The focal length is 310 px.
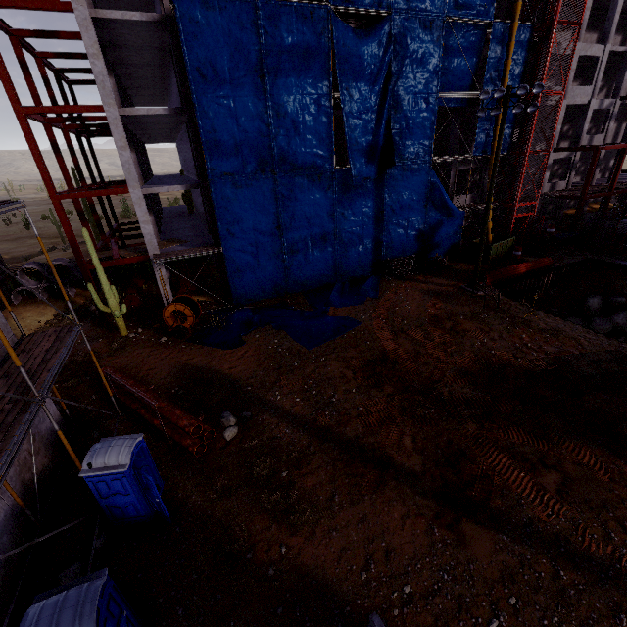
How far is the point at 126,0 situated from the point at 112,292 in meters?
21.5

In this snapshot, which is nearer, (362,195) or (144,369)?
(144,369)

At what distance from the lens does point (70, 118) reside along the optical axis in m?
18.9

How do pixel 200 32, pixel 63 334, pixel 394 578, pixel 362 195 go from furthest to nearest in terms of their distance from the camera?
pixel 362 195 > pixel 200 32 > pixel 63 334 > pixel 394 578

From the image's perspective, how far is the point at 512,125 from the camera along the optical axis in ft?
81.0

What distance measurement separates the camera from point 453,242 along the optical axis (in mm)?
26891

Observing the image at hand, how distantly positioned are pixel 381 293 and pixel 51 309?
2358 centimetres

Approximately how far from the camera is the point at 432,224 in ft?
83.3

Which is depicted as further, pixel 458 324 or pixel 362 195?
pixel 362 195

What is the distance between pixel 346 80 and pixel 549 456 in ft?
68.4

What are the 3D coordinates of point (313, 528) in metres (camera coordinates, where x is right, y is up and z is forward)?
(0.01, -5.78, 8.42)

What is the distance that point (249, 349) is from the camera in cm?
1658

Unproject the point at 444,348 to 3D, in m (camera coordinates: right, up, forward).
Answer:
(6.49, -1.73, 15.55)

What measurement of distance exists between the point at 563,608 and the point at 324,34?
2460 centimetres

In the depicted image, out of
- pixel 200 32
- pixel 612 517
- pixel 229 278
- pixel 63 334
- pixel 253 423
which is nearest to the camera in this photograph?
pixel 612 517

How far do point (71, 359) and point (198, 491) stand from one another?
481 inches

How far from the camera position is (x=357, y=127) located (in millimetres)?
19734

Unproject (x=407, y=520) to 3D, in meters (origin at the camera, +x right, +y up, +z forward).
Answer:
(2.52, -5.58, 8.45)

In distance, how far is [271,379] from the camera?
561 inches

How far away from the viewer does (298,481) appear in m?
9.67

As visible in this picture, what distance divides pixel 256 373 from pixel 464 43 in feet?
83.2

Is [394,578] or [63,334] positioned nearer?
[394,578]

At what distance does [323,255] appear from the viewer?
22625 millimetres
